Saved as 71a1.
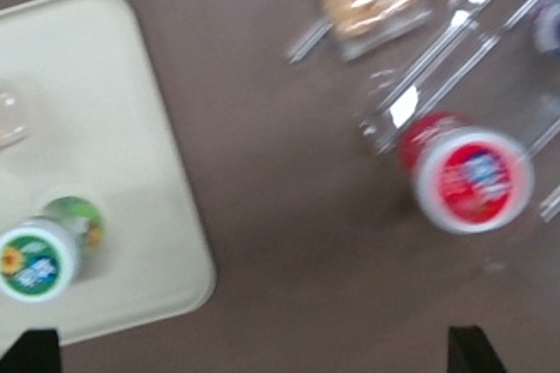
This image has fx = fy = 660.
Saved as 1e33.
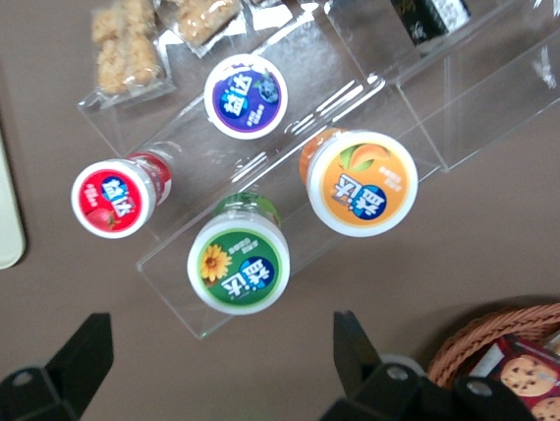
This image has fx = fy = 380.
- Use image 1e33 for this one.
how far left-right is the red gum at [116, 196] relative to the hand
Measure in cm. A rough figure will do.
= left by 8
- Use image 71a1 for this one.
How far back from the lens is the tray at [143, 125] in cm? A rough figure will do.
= 52
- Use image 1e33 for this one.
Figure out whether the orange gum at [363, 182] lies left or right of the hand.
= right
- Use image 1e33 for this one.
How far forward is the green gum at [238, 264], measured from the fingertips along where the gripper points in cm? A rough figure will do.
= 5
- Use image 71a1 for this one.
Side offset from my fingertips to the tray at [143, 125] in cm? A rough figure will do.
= left by 12
